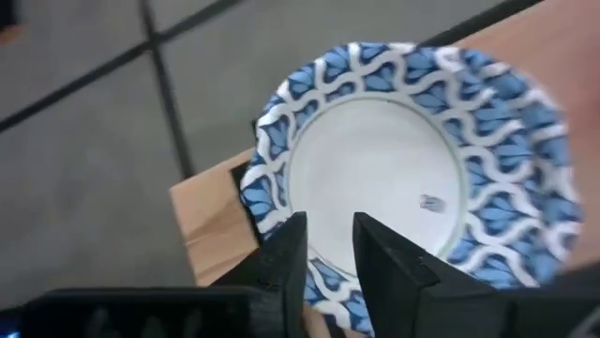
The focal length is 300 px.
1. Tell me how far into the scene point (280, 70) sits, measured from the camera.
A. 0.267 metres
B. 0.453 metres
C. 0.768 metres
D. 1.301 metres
D
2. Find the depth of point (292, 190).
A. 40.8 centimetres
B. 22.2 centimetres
B
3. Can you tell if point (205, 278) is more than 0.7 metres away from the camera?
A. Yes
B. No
B
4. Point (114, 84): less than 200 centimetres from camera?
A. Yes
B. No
A
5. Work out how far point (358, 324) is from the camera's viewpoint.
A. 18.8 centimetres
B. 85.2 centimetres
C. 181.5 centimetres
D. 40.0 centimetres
A
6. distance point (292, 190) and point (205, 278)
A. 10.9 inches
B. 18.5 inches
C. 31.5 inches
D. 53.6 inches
A
